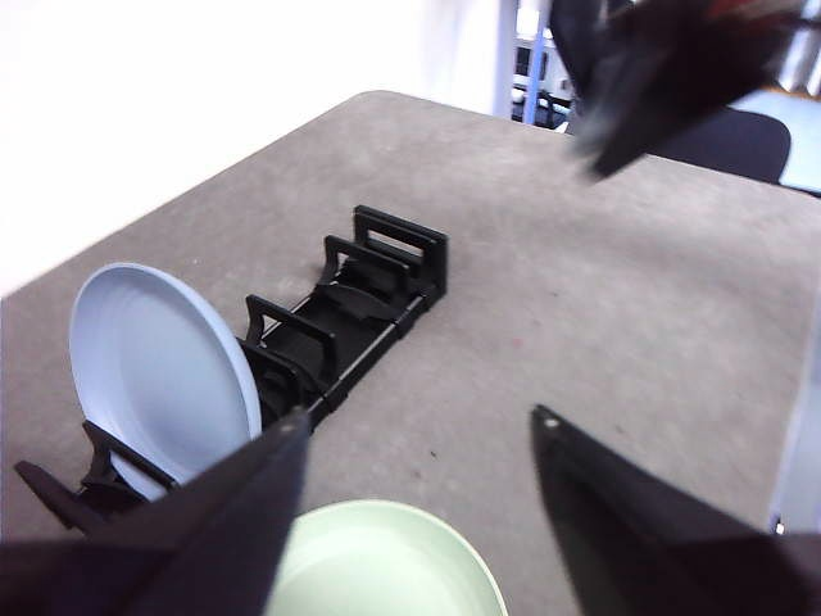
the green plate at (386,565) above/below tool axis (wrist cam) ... Down by 10.0 inches.
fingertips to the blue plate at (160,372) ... 15.1 inches.
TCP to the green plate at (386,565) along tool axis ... 9.0 inches.
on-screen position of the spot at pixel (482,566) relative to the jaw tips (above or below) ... Below.
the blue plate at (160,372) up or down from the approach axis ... Down.
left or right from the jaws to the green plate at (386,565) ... Left.
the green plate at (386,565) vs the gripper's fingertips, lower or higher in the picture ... Lower.
